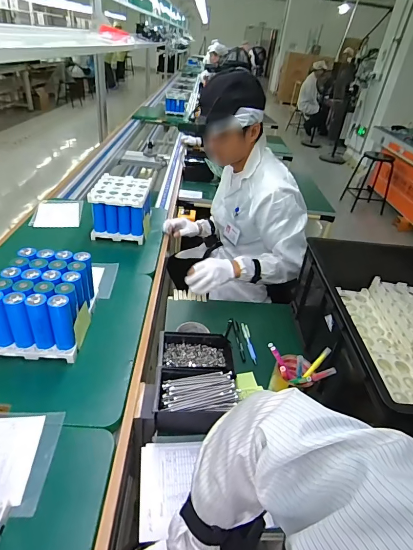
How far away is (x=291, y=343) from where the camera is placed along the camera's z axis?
0.942 meters

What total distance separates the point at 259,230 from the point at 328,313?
1.339 ft

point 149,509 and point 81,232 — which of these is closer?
point 149,509

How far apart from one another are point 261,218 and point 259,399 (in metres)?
0.730

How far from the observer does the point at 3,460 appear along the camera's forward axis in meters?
0.567

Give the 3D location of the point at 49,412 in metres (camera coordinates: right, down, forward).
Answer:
(-0.293, 0.257, 0.637)

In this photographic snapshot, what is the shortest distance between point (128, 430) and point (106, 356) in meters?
0.188

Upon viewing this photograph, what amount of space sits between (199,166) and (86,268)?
137.3 centimetres

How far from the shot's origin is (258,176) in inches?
40.71

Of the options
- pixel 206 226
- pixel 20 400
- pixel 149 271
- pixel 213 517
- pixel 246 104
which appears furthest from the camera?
pixel 206 226

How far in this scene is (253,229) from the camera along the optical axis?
1.103 meters

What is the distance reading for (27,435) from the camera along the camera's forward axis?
604mm

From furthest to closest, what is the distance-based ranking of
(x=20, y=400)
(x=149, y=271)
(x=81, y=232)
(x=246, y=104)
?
(x=81, y=232) → (x=149, y=271) → (x=246, y=104) → (x=20, y=400)

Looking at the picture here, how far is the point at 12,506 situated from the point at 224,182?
107.6 cm

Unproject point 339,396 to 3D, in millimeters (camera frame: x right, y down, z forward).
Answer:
(293, 268, 752)

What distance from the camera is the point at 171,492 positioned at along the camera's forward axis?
1.934 feet

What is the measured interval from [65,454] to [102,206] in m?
0.780

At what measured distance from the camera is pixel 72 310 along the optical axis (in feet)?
2.380

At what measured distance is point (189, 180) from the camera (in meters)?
1.993

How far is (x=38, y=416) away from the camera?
2.075 feet

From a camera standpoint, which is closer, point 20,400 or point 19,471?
point 19,471

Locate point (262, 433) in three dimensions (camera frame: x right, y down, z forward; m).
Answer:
(0.054, 0.154, 0.333)

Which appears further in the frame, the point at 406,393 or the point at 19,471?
the point at 406,393
